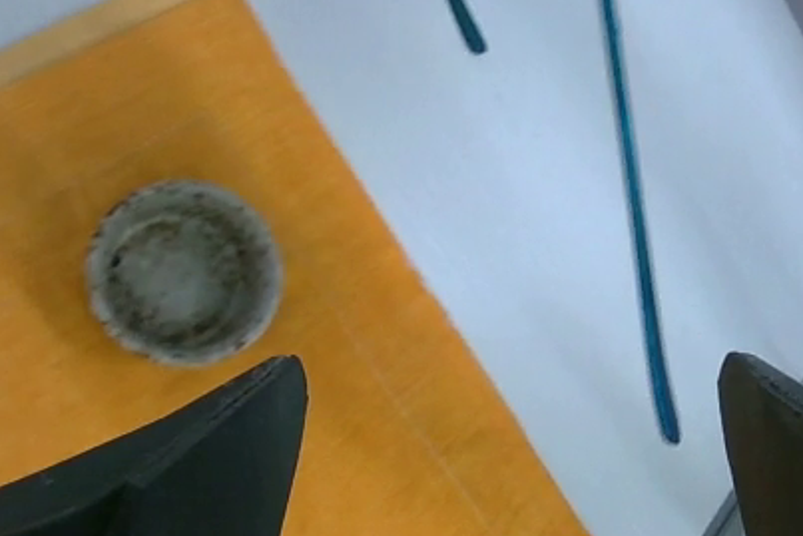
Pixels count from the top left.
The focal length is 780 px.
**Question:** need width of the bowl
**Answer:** ~7.1cm

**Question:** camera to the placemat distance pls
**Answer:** ~30.4cm

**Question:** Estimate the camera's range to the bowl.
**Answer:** ~32.5cm

